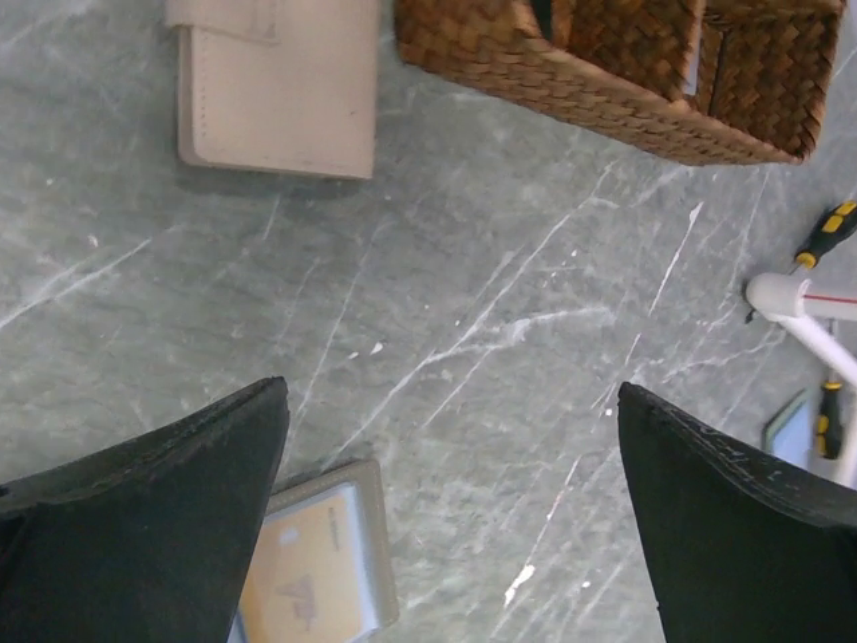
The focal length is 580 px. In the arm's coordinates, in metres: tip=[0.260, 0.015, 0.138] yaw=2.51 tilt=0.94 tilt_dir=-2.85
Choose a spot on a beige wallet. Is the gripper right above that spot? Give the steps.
Beige wallet: at (276, 101)
Spot straight below the gripper: (268, 320)
Error right in the image ≈ -0.003 m
Error up in the image ≈ 0.084 m
Image right, in the arm's axes = (cos(yaw), sin(yaw)) = (cos(2.51), sin(2.51)) = (-0.807, 0.590)
Image up, in the arm's axes = (-sin(yaw), cos(yaw)) = (-0.590, -0.807)
Move = error right * image right + error up * image up = -0.003 * (-0.807, 0.590) + 0.084 * (-0.590, -0.807) = (-0.047, -0.070) m
Goal = tip + move = (0.260, 0.015) + (-0.047, -0.070) = (0.213, -0.055) m
Length of the move = sqrt((-0.047)^2 + (-0.070)^2) = 0.084 m
Lined up (within 0.02 m)? 0.084 >= 0.02, so no
